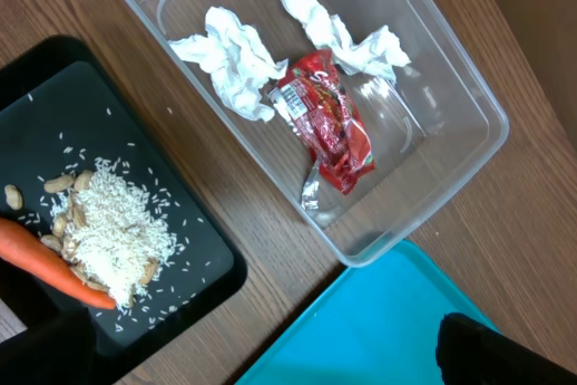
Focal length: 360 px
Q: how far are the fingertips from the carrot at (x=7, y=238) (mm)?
Close to 309 mm.

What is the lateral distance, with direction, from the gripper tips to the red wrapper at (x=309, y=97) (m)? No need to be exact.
0.04 m right, more or less.

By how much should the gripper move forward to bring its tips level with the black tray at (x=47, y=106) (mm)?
Something like 262 mm.

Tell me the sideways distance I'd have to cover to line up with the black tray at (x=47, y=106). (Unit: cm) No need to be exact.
Something like 20 cm left.

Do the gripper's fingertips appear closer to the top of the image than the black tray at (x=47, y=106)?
No.

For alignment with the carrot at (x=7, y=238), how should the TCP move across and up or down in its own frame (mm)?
You'd move 225 mm left and 94 mm down.

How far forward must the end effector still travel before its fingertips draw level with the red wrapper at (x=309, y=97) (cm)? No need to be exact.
28 cm along the approach axis.

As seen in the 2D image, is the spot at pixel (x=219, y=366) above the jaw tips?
No.

